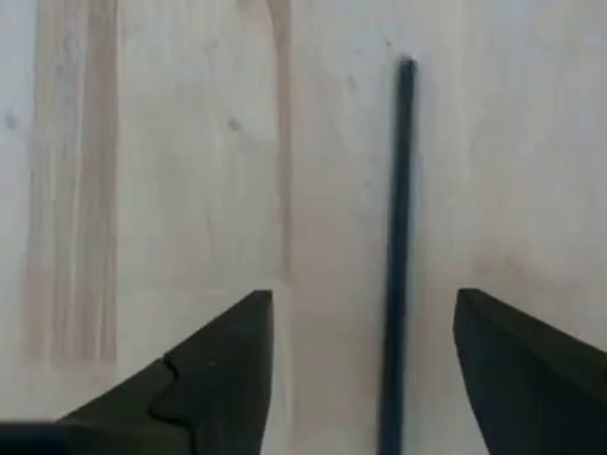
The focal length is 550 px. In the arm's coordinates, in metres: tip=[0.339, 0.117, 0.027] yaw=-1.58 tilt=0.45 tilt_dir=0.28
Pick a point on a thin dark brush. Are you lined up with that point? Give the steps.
Thin dark brush: pixel (399, 215)
Spot straight below the gripper: (368, 299)
Gap right in the picture ≈ 0.008 m
Gap up in the picture ≈ 0.022 m
Picture right, in the arm's axes = (cos(yaw), sin(yaw)) = (cos(-1.58), sin(-1.58)) = (-0.009, -1.000)
Picture up, in the arm's axes = (-sin(yaw), cos(yaw)) = (1.000, -0.009)
Move = gap right × picture right + gap up × picture up = 0.008 × (-0.009, -1.000) + 0.022 × (1.000, -0.009) = (0.022, -0.008) m
Target = tip + move = (0.339, 0.117) + (0.022, -0.008) = (0.361, 0.109) m
Distance to move = √(0.022² + (-0.008)²) = 0.023 m
Lined up (within 0.02 m)? 0.023 ≥ 0.02, so no
